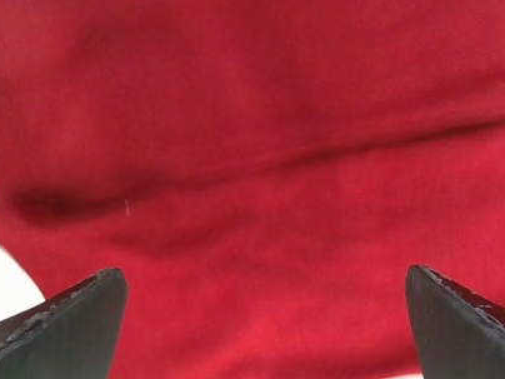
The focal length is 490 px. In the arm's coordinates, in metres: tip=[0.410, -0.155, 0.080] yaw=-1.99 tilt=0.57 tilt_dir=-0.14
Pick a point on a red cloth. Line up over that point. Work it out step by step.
Red cloth: at (258, 115)
Spot straight below the gripper: (293, 212)
Offset right in the picture: about -0.014 m
Offset up in the picture: about 0.041 m
Picture right, in the arm's axes = (cos(yaw), sin(yaw)) = (cos(-1.99), sin(-1.99)) = (-0.407, -0.913)
Picture up, in the arm's axes = (-sin(yaw), cos(yaw)) = (0.913, -0.407)
Move = offset right * picture right + offset up * picture up = -0.014 * (-0.407, -0.913) + 0.041 * (0.913, -0.407) = (0.043, -0.004) m
Target = tip + move = (0.410, -0.155) + (0.043, -0.004) = (0.453, -0.159) m
Distance to move = sqrt(0.043^2 + (-0.004)^2) = 0.043 m
Already lined up (within 0.02 m)? 0.043 >= 0.02, so no
